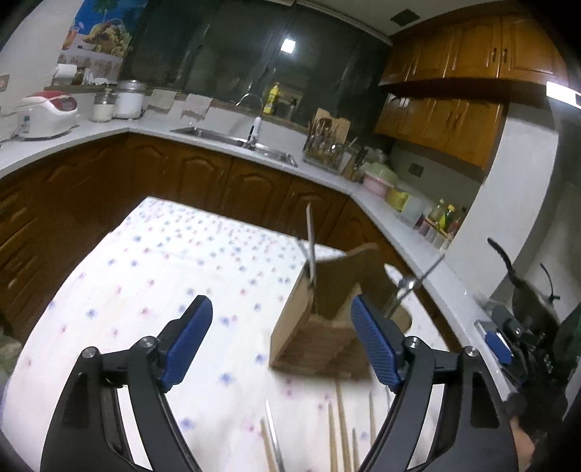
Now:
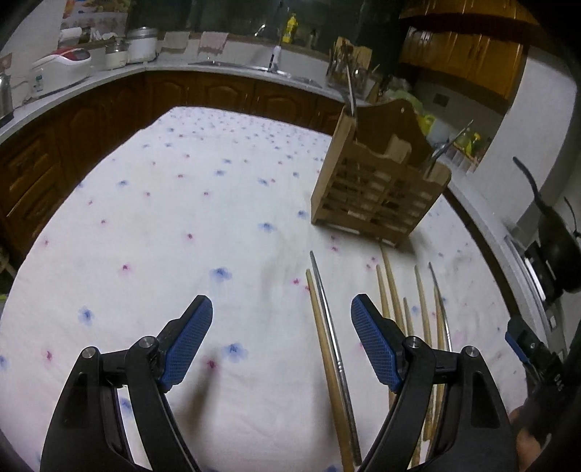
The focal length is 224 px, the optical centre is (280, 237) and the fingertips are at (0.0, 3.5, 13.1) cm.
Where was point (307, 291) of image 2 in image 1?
[261, 436]
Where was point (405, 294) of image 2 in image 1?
[355, 424]
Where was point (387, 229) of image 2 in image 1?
[344, 364]
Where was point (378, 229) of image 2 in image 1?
[335, 366]
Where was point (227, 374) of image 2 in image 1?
out of view
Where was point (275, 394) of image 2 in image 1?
out of view
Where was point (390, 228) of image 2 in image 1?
[347, 363]
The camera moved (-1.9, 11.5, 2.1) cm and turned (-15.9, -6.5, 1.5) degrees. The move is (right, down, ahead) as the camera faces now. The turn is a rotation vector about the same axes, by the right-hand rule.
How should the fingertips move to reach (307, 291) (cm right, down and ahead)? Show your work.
Match in image 1: (261, 436)
Lens distortion: too large to triangulate
Estimated depth ≈ 20.9 cm
Right of the camera = (x - centre x) · depth / focal length = (307 - 280) · 20.9 / 224 = 2.5 cm
Down from the camera = (y - centre y) · depth / focal length = (291 - 237) · 20.9 / 224 = 5.0 cm
Offset = (right, down, depth) - fingertips = (2.5, 5.0, 20.9) - (0.0, 3.5, 13.1) = (2.5, 1.5, 7.8) cm
Between the fingers? no
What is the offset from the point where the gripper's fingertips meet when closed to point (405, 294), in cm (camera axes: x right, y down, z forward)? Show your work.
Match in image 1: (355, 424)
Lens distortion: too large to triangulate
Estimated depth ≈ 23.7 cm
Right of the camera ≈ 15.4 cm
Down from the camera ≈ 7.0 cm
Offset = (right, down, depth) - fingertips = (15.4, 7.0, 23.7) - (0.0, 3.5, 13.1) = (15.4, 3.5, 10.6) cm
Between the fingers? no
